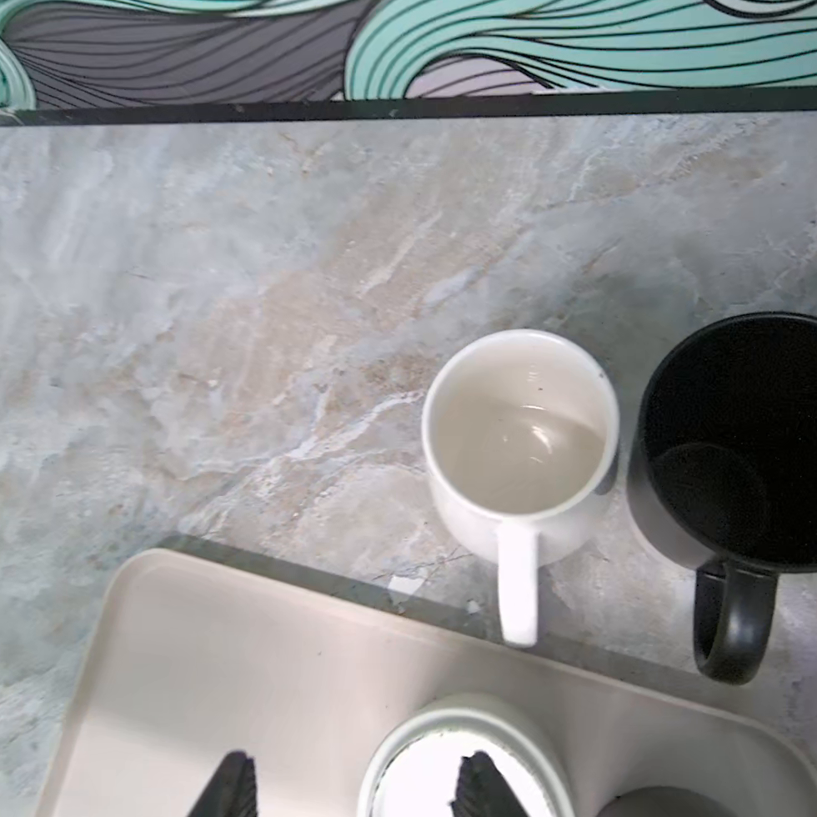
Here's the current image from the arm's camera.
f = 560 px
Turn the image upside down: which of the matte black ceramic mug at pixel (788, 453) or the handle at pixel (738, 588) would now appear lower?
the matte black ceramic mug
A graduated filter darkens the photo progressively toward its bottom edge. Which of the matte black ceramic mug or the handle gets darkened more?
the handle
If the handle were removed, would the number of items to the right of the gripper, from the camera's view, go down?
yes
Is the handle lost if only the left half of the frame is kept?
yes
